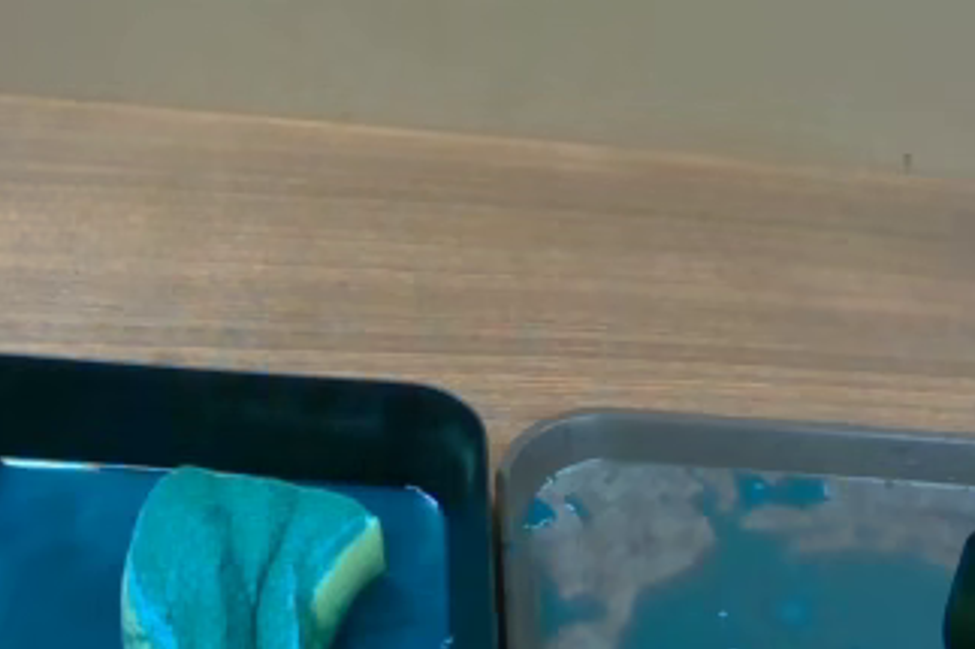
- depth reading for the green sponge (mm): 275
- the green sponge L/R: left
